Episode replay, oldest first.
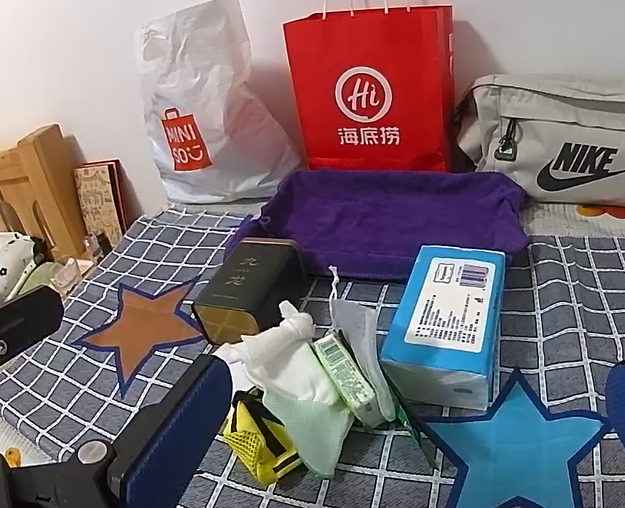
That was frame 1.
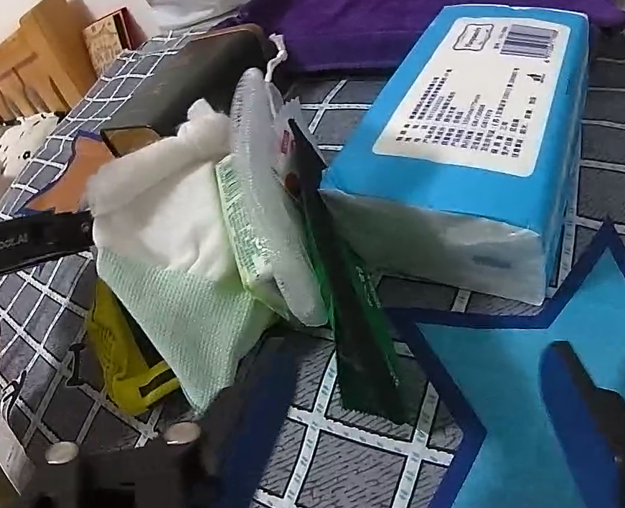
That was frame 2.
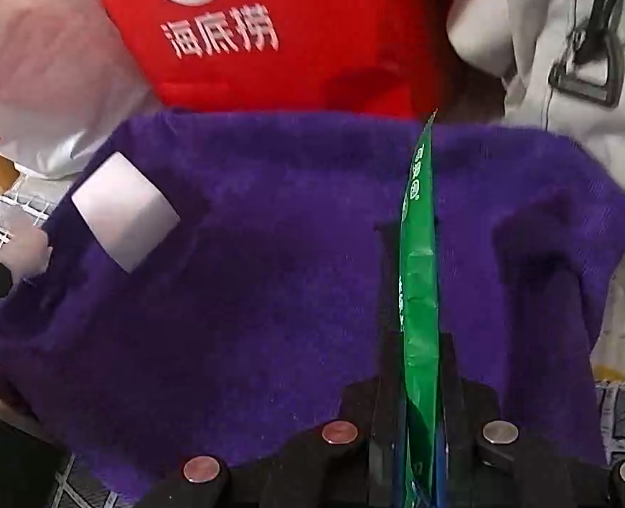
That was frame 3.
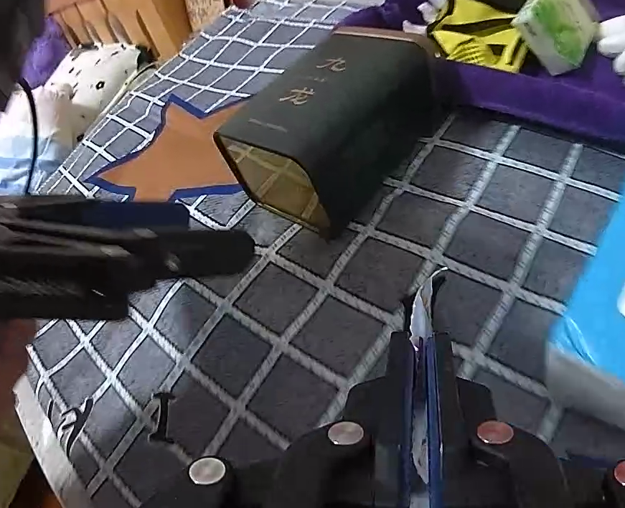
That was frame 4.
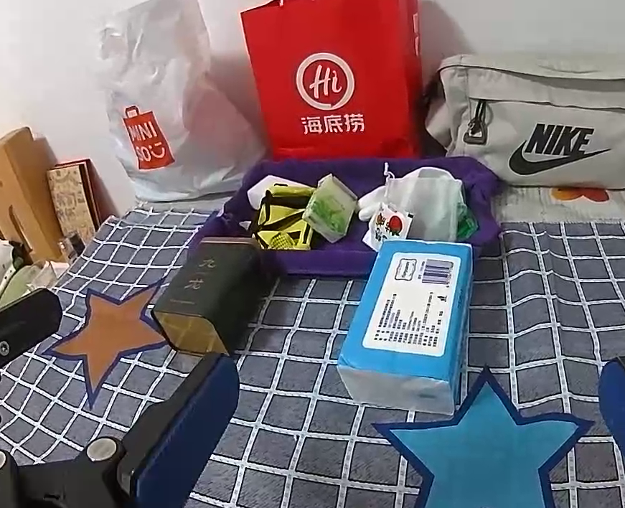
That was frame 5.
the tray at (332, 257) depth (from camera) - 47.4 cm
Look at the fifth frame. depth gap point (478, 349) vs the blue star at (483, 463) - 8.9 cm
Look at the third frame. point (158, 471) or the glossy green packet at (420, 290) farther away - point (158, 471)
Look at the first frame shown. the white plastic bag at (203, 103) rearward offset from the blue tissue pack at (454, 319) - 25.2 cm
